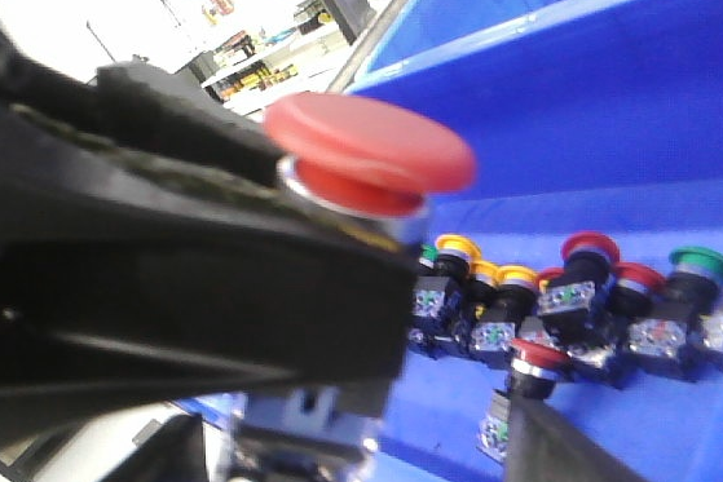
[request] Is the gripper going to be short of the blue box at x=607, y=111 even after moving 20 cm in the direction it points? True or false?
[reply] true
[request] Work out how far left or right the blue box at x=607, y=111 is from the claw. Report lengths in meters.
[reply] right 0.181 m
